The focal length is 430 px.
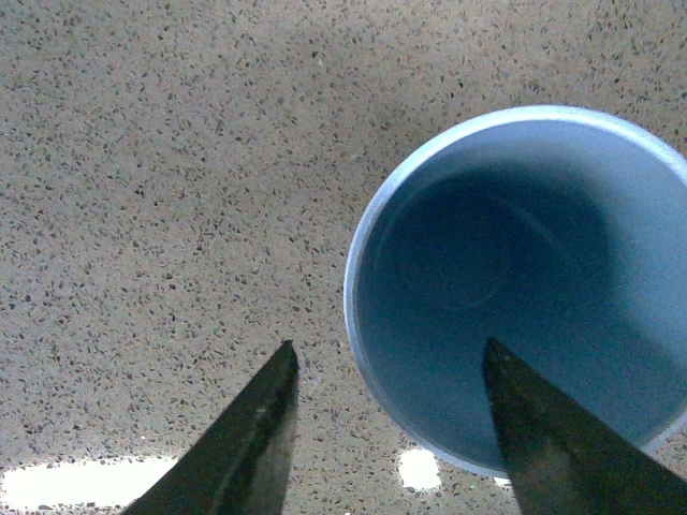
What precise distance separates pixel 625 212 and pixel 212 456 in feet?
0.355

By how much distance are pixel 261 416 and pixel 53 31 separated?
0.212m

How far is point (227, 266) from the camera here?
194 millimetres

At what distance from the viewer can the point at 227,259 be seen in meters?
0.194

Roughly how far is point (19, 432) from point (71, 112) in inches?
5.93

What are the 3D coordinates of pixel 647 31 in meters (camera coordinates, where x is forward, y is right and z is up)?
(0.185, 0.132, 0.101)

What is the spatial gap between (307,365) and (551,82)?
166 millimetres

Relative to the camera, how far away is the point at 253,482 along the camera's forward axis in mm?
72

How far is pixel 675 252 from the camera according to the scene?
0.095 metres

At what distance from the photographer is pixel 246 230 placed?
0.634ft

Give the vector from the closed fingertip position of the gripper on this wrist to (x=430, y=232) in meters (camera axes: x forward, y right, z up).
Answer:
(0.087, 0.030, 0.035)

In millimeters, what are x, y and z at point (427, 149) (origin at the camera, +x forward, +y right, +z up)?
(84, 17, 22)

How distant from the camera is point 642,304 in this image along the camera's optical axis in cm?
10.6

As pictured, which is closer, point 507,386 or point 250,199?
point 507,386

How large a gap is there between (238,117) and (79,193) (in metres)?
0.081

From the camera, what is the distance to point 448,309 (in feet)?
0.620

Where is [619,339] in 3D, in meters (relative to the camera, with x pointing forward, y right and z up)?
(0.110, 0.072, -0.020)

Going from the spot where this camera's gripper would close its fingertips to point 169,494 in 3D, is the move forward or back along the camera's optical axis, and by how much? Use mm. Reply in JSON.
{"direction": "back", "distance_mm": 44}

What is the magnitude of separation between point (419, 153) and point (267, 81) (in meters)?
0.132

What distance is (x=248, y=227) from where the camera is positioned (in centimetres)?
19.3

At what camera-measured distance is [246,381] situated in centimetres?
19.6

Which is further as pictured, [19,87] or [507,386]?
[19,87]

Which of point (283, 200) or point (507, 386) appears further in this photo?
point (283, 200)

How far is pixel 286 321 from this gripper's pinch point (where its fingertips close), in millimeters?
99

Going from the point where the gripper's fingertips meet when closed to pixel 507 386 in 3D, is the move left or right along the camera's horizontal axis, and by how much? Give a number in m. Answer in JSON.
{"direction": "right", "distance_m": 0.024}
